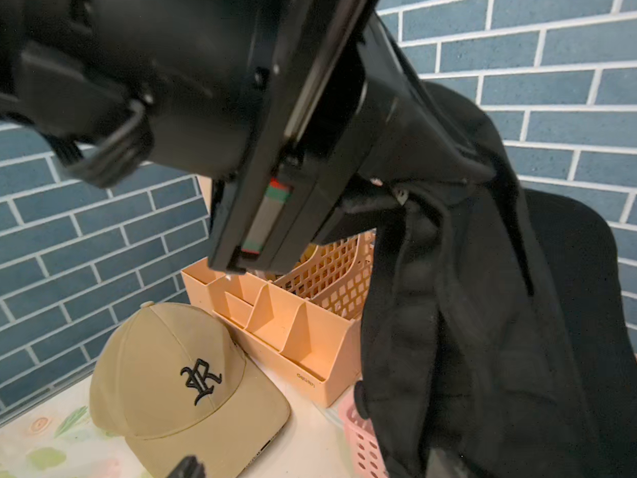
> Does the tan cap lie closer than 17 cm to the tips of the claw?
No
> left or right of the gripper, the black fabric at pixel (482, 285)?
Right, that's it.
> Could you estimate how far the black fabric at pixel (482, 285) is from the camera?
Roughly 11.1 cm.
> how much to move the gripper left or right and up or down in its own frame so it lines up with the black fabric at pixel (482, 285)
The gripper should go 5.5 cm to the right and 3.4 cm up.
